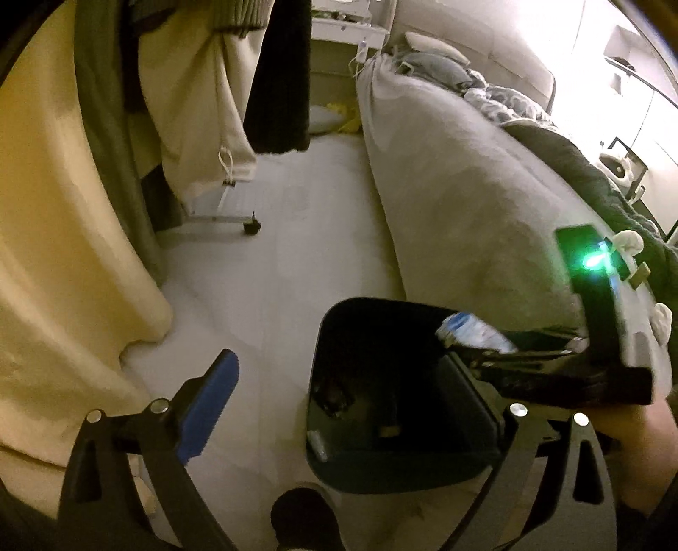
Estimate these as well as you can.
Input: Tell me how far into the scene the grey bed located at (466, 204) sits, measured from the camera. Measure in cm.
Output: Its depth is about 37.7cm.
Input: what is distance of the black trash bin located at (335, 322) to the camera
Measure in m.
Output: It's about 0.306m away.
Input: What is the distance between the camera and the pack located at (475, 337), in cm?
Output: I'd estimate 21.1cm.
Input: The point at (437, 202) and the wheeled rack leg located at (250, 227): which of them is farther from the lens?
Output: The wheeled rack leg located at (250, 227) is further away.
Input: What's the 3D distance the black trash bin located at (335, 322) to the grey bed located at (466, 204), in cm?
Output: Estimated: 28.5cm.
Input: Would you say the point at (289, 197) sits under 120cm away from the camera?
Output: Yes.
